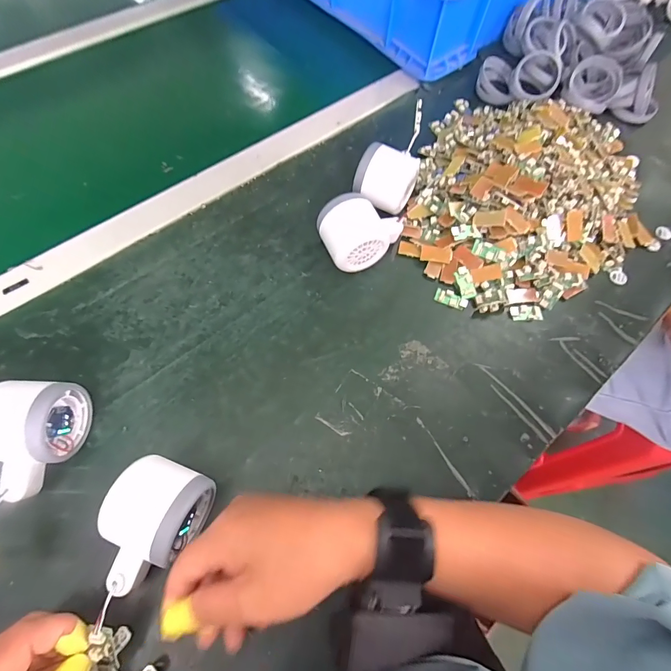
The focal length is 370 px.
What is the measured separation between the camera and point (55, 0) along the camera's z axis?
2.483 ft

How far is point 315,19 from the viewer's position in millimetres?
638

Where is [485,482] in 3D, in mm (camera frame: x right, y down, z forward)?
(122, 119, 303)

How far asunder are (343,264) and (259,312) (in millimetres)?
94

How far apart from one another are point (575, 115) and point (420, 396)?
0.428 m

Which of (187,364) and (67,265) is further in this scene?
(67,265)

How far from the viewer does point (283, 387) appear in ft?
1.093

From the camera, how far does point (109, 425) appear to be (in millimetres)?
314

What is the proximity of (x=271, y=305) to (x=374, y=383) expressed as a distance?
0.126 metres

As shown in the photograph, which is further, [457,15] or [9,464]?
[457,15]

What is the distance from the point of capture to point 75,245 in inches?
14.91

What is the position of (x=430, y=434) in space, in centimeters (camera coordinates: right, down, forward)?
(8.1, 8.4, 31.8)

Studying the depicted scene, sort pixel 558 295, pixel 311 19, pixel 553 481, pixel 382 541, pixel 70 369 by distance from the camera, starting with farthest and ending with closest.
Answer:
pixel 553 481, pixel 311 19, pixel 558 295, pixel 70 369, pixel 382 541

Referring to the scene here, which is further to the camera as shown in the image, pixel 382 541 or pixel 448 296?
pixel 448 296

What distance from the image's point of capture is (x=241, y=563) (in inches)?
8.38

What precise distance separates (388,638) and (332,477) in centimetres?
10.8

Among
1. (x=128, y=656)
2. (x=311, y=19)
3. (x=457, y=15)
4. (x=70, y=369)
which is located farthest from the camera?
(x=311, y=19)

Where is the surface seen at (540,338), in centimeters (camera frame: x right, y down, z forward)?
(19.6, 0.3, 35.7)

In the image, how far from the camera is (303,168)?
1.458 ft

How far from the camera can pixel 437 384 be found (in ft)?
1.107

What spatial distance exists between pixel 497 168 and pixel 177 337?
0.366 m

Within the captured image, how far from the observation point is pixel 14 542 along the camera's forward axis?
0.891 feet

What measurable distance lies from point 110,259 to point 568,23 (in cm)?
63.7
